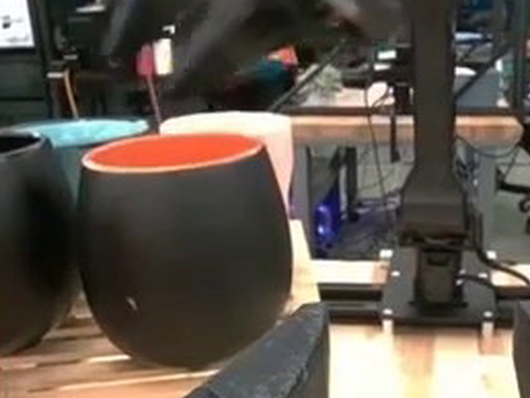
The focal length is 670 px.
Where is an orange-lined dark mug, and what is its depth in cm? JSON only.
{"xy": [185, 245], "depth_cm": 31.1}
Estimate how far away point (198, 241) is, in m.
0.312
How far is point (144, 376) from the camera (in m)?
0.338
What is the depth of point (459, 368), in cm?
67.7
